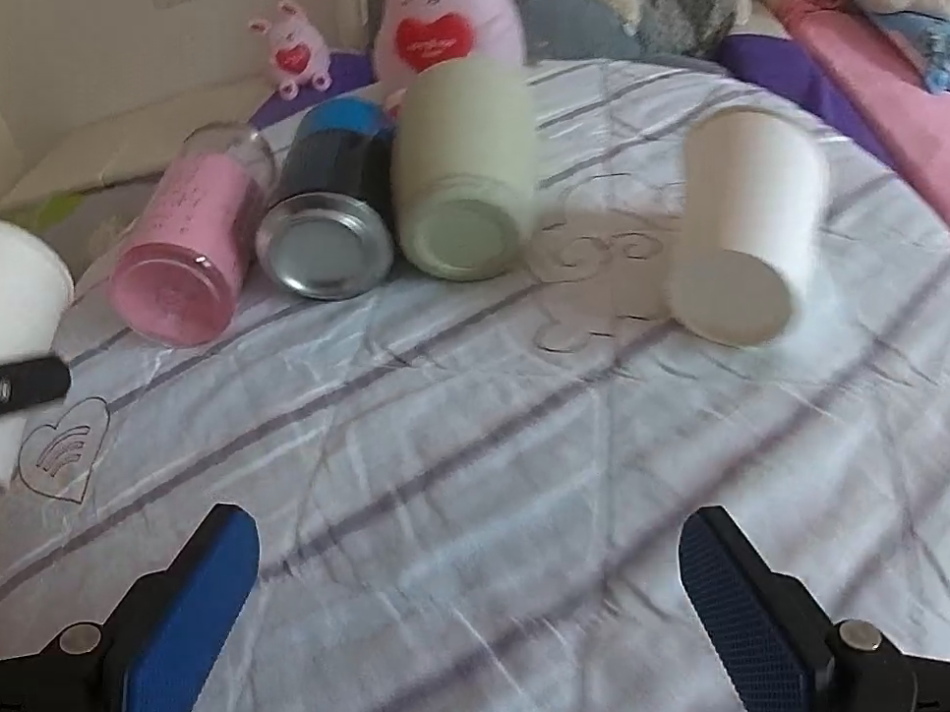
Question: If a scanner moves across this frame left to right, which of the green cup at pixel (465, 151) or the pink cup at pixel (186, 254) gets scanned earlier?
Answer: the pink cup

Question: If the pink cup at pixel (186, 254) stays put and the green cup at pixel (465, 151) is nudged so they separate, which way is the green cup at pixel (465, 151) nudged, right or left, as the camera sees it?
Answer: right

